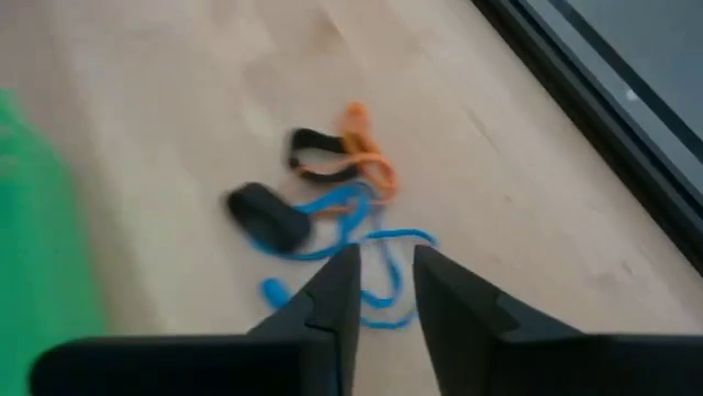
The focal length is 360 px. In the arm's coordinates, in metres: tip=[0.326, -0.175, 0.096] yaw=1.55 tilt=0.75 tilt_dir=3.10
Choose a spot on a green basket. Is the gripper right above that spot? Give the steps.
Green basket: pixel (33, 209)
Spot straight below the gripper: (368, 298)
Gap right in the picture ≈ -0.161 m
Gap up in the picture ≈ 0.033 m
Picture right, in the arm's axes = (cos(yaw), sin(yaw)) = (cos(1.55), sin(1.55)) = (0.021, 1.000)
Picture up, in the arm's axes = (-sin(yaw), cos(yaw)) = (-1.000, 0.021)
Move = gap right * picture right + gap up * picture up = -0.161 * (0.021, 1.000) + 0.033 * (-1.000, 0.021) = (-0.036, -0.160) m
Goal = tip + move = (0.326, -0.175) + (-0.036, -0.160) = (0.290, -0.335) m
Length of the move = sqrt((-0.036)^2 + (-0.160)^2) = 0.164 m
Lined up (within 0.02 m)? 0.164 >= 0.02, so no
